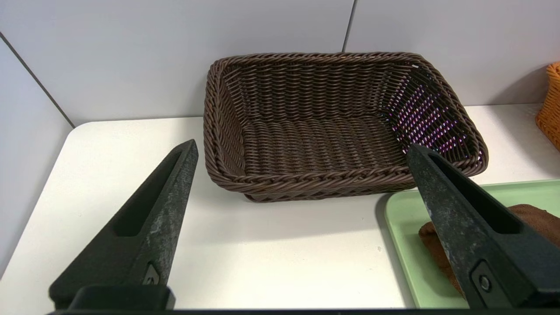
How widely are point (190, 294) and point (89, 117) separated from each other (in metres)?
0.310

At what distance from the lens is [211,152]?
0.902ft

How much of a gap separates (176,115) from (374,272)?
0.352 meters

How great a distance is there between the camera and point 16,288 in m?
0.286

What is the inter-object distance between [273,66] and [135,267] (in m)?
0.339

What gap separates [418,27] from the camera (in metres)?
0.360

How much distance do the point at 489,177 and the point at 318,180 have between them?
0.293 metres

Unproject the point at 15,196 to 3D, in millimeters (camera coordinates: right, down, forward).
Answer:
(-302, 42, 320)

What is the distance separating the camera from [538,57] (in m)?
0.420

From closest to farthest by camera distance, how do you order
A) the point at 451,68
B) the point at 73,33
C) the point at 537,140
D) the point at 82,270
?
the point at 82,270 < the point at 73,33 < the point at 451,68 < the point at 537,140

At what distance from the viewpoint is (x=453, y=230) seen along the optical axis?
0.089 meters

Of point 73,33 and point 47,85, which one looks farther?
point 47,85

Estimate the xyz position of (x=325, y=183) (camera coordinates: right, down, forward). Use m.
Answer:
(0.043, 0.023, 0.263)

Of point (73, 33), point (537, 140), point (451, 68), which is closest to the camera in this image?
point (73, 33)

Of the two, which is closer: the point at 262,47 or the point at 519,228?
the point at 519,228

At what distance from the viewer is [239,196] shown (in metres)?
0.361

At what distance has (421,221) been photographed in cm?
34.7

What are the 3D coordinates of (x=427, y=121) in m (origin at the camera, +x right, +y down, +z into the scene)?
(0.194, -0.050, 0.368)

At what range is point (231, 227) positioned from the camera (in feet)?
1.100

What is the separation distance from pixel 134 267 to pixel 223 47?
33.7cm

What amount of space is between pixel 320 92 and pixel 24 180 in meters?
0.389

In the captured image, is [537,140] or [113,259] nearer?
[113,259]

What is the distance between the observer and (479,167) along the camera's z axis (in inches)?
11.18
